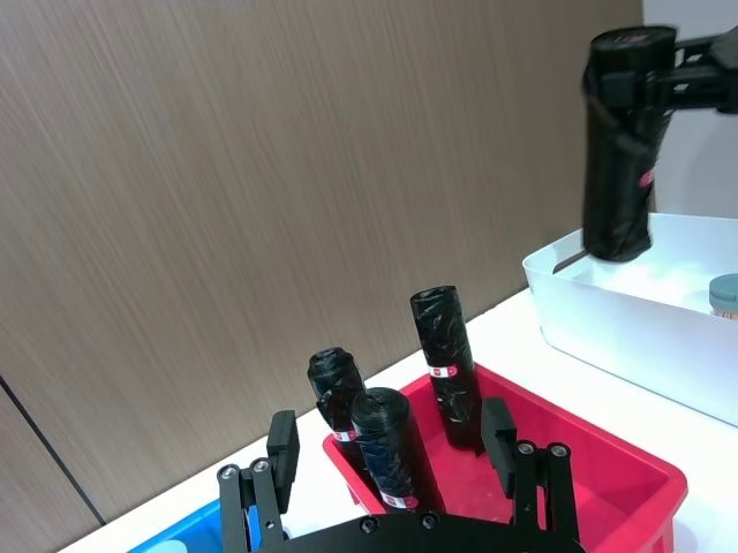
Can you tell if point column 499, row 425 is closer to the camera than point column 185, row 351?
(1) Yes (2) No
(1)
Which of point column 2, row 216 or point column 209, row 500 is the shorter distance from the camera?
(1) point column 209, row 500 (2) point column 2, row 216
(2)
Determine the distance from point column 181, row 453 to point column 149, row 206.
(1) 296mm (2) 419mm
(1)
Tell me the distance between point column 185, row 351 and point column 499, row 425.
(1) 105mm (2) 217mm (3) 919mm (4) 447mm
(4)
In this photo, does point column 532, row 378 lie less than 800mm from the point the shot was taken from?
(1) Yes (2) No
(1)
